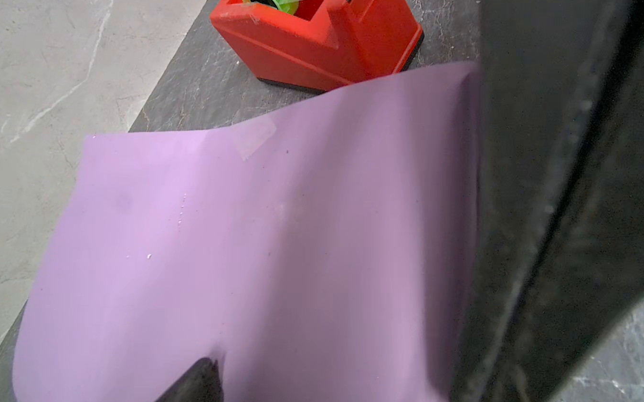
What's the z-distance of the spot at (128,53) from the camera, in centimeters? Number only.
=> 45.1
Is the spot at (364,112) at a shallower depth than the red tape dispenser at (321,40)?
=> yes
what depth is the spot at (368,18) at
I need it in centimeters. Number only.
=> 18.7
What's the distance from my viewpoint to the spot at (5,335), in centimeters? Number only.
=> 36.0
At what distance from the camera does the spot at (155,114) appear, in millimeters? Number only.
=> 409
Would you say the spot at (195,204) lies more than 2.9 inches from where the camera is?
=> yes
